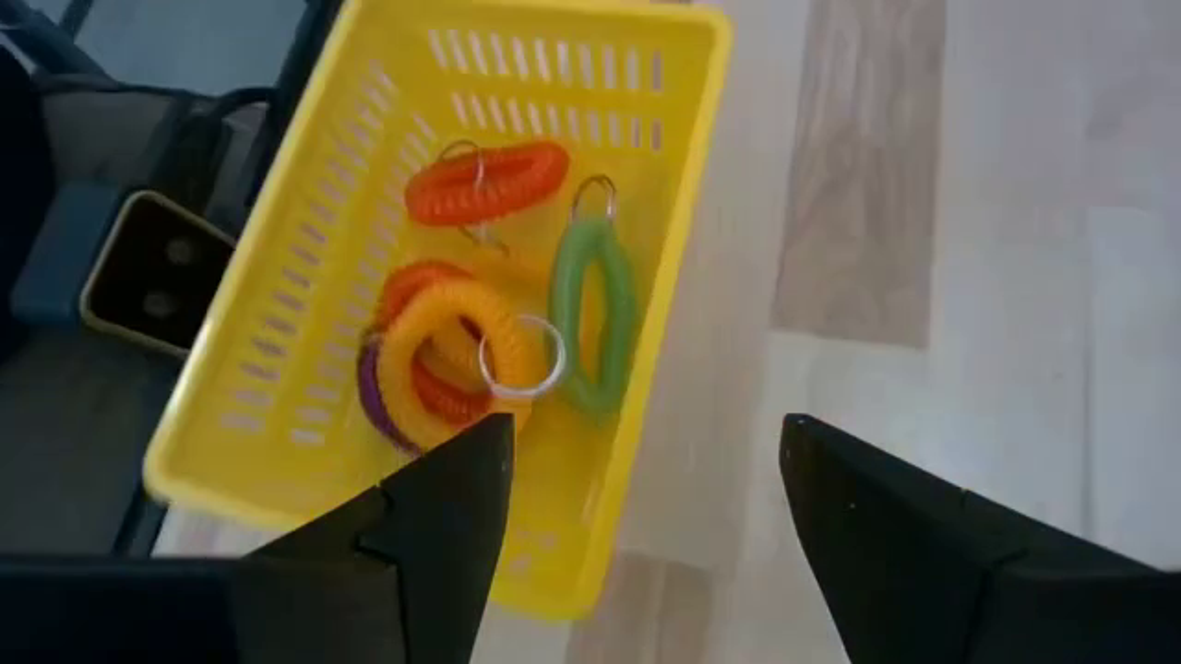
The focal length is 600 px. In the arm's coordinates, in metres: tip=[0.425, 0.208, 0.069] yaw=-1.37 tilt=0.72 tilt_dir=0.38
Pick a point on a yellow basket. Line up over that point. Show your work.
Yellow basket: pixel (596, 76)
Where the gripper would land: (668, 481)
Error right in the picture ≈ -0.015 m
Error up in the picture ≈ 0.113 m
Picture right, in the arm's axes = (cos(yaw), sin(yaw)) = (cos(-1.37), sin(-1.37)) = (0.199, -0.980)
Picture up, in the arm's axes = (-sin(yaw), cos(yaw)) = (0.980, 0.199)
Move = error right × picture right + error up × picture up = -0.015 × (0.199, -0.980) + 0.113 × (0.980, 0.199) = (0.108, 0.037) m
Goal = tip + move = (0.425, 0.208) + (0.108, 0.037) = (0.533, 0.245) m
Length of the move = √(0.108² + 0.037²) = 0.114 m
Lined up already (within 0.02 m)? 0.114 ≥ 0.02, so no
